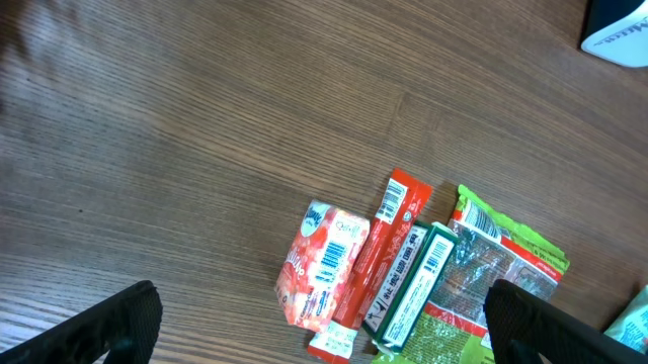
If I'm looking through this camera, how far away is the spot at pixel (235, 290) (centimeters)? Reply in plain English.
The distance from the camera to the spot at pixel (235, 290) is 23.0 centimeters.
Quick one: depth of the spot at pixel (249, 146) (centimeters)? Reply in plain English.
The spot at pixel (249, 146) appears at a camera distance of 22.7 centimeters.
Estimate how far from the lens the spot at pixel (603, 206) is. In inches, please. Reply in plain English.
The camera is separated from the spot at pixel (603, 206) by 12.7 inches.
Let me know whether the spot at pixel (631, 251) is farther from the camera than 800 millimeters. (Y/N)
N
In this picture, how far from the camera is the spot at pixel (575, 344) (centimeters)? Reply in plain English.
The depth of the spot at pixel (575, 344) is 6.3 centimeters.
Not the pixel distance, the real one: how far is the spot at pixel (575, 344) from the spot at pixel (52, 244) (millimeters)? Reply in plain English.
The estimated distance from the spot at pixel (52, 244) to the spot at pixel (575, 344) is 254 millimeters.
